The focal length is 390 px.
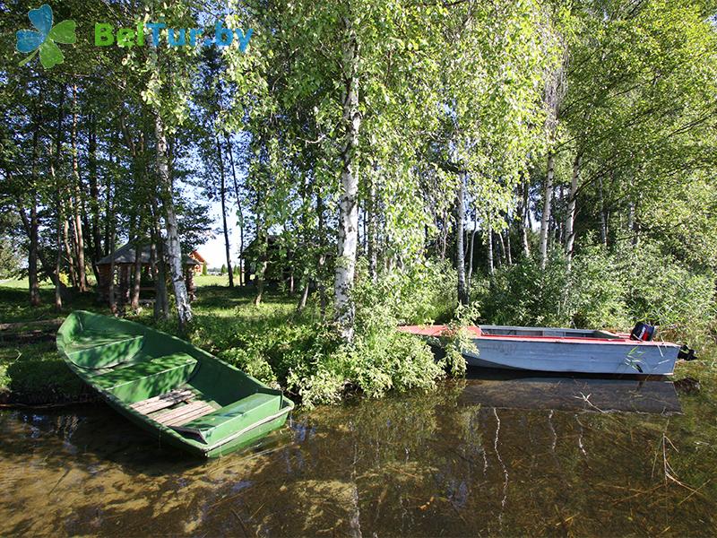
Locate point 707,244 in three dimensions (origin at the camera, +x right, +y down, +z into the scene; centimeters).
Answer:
(1451, -102, 1636)

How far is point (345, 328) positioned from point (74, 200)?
14.0 meters

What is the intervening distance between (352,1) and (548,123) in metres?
8.26

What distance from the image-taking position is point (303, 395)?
7512 millimetres

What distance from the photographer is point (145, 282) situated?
2041cm

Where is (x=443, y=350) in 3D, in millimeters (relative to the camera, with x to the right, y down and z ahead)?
(2074, 1986, 9641)

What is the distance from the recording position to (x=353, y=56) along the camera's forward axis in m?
7.66

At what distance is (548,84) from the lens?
491 inches

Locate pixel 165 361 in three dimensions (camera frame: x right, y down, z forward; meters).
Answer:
(-3.65, 1.75, 7.44)

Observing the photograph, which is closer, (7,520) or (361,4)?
(7,520)

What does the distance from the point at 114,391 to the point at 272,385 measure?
8.80 feet

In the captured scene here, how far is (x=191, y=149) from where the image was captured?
12.0 m

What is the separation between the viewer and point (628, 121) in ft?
44.8

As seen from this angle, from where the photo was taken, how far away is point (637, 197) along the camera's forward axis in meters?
16.5

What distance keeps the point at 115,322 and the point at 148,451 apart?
4.34m

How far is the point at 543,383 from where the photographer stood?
9594 millimetres

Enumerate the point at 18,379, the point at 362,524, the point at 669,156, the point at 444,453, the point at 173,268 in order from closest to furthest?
1. the point at 362,524
2. the point at 444,453
3. the point at 18,379
4. the point at 173,268
5. the point at 669,156

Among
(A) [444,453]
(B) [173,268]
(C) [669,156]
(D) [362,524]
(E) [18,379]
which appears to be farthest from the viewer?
(C) [669,156]

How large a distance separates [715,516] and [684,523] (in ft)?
1.61

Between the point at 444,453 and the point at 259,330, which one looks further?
the point at 259,330

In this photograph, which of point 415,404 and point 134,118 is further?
point 134,118

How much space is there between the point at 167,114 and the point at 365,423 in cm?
731

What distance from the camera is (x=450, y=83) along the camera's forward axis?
8328 mm
